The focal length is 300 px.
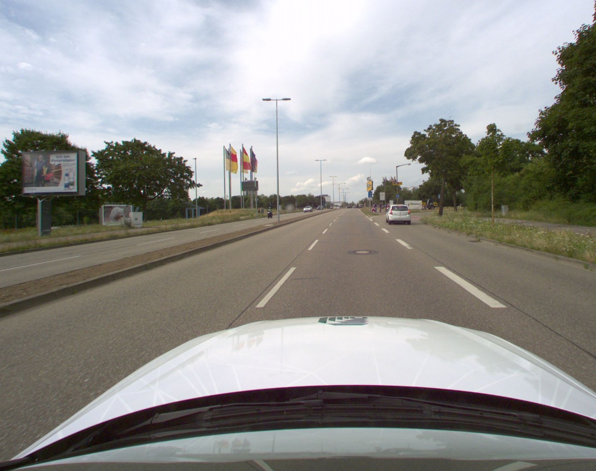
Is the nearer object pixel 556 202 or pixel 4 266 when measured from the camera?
pixel 4 266

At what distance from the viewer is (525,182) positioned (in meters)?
23.0

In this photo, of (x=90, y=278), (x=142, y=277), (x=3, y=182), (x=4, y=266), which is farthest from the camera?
(x=3, y=182)

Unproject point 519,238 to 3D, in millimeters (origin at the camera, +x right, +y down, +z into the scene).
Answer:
(7690, 133, 9490)

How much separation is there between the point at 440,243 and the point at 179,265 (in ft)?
29.1

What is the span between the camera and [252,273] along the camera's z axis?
712 centimetres

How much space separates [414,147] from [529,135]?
10.4m

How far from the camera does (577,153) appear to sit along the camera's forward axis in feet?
47.8

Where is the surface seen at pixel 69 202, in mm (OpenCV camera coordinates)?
(-32170, -4922, 47848)

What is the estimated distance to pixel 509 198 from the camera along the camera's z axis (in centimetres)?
2637

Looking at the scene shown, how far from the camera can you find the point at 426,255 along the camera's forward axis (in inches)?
334

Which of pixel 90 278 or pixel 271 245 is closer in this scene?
pixel 90 278

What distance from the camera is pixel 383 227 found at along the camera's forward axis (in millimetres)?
20332

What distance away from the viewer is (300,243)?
12.6 meters

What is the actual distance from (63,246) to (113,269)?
473 inches

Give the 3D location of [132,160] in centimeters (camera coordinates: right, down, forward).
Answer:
(-2335, -1087, 4607)

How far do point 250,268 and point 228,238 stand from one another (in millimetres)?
6369

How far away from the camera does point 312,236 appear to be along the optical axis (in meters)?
15.2

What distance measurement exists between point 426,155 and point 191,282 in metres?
23.0

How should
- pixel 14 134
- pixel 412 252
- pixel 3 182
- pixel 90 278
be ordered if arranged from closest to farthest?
pixel 90 278, pixel 412 252, pixel 3 182, pixel 14 134

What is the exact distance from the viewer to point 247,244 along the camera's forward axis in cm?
1274

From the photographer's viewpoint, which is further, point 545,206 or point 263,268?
point 545,206

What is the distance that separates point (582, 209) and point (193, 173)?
4837 cm
